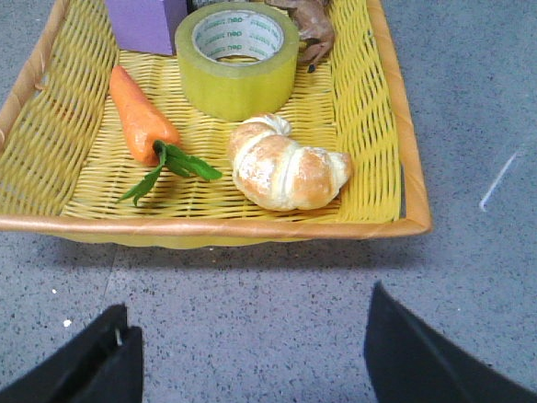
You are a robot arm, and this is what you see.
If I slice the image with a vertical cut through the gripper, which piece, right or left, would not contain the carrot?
Right

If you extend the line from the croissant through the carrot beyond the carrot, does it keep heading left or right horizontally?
Left

